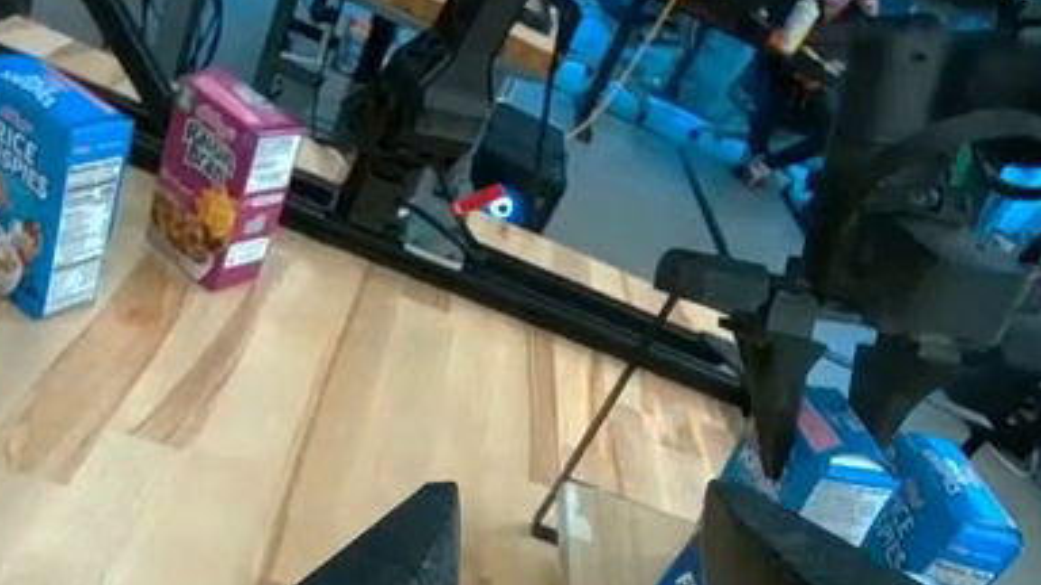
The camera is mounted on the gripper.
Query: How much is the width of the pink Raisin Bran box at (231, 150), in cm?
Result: approximately 8 centimeters
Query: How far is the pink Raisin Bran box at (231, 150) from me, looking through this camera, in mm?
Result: approximately 539 millimeters
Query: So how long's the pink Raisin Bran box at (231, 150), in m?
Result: approximately 0.13 meters
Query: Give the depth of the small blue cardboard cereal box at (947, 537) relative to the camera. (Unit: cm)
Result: approximately 41 centimeters
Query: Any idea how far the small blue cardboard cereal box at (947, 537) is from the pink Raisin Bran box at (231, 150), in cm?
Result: approximately 45 centimeters
